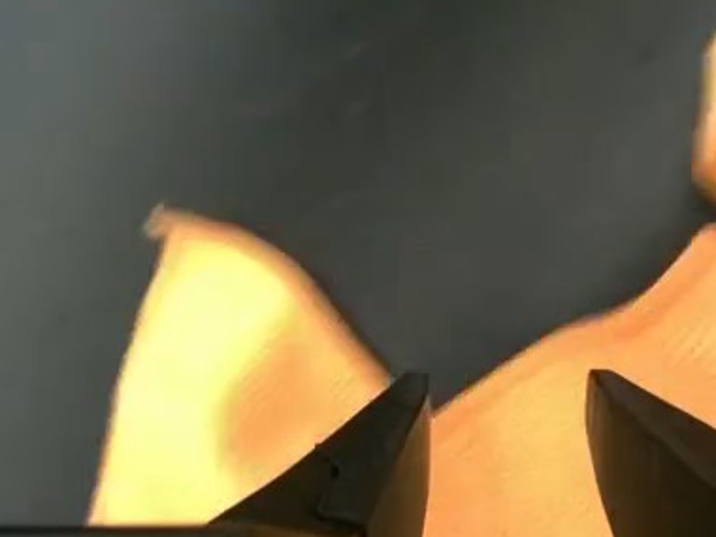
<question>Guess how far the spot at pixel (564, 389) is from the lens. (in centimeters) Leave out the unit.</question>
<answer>13.4</answer>
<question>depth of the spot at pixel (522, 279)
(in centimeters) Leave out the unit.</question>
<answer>14.1</answer>
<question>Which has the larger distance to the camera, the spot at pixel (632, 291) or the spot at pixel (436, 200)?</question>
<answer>spot at pixel (436, 200)</answer>
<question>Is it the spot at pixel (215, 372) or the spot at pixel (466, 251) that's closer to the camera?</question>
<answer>spot at pixel (466, 251)</answer>
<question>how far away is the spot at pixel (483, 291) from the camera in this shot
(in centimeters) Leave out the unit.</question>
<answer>14.5</answer>
